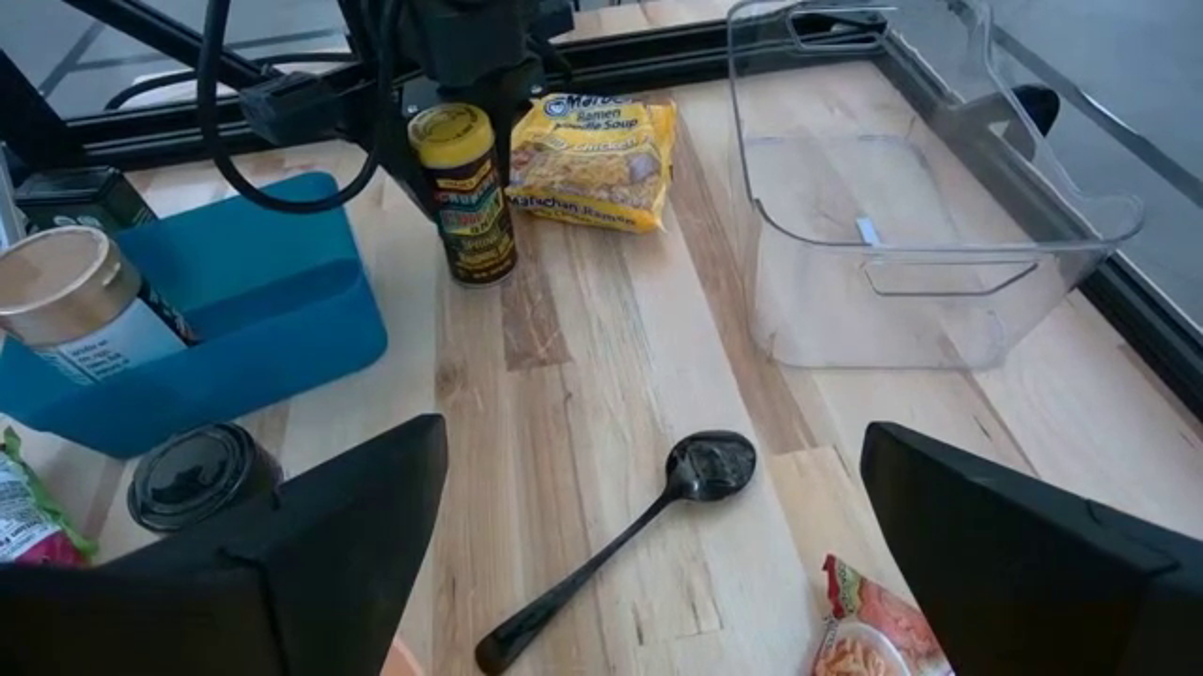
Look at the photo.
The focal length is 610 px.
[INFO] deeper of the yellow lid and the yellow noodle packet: the yellow noodle packet
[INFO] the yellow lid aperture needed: 4.4 cm
